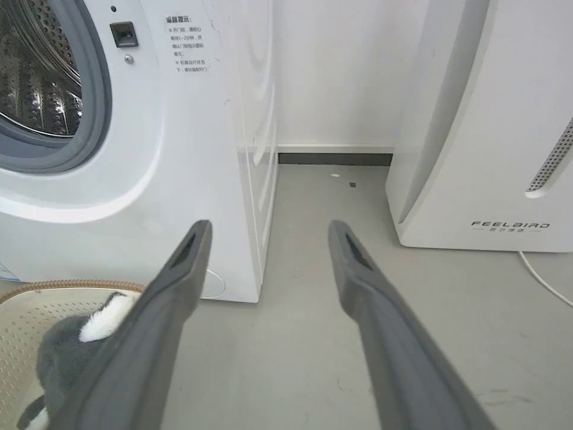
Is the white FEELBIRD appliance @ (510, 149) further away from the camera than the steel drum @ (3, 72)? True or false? false
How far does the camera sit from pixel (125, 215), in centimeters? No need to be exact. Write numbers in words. forty-one centimetres
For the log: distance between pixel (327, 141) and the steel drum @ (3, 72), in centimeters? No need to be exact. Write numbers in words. eighty-one centimetres
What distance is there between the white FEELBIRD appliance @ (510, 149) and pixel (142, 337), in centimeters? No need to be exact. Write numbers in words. fifty-eight centimetres
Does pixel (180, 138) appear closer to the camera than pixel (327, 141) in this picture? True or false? true
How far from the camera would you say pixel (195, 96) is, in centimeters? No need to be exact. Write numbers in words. twenty-nine centimetres
